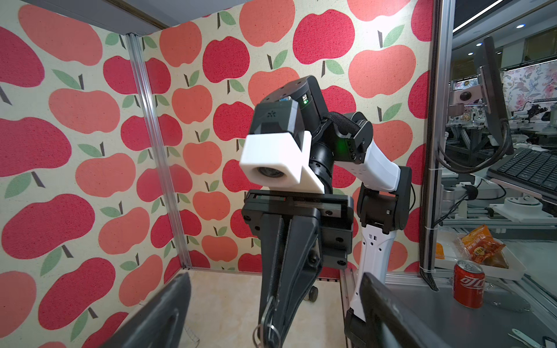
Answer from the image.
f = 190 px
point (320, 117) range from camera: 23cm
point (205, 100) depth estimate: 77cm
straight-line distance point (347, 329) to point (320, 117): 47cm
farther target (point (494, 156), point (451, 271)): Point (451, 271)
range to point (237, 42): 69cm
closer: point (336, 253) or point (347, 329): Point (336, 253)
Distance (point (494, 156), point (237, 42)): 75cm
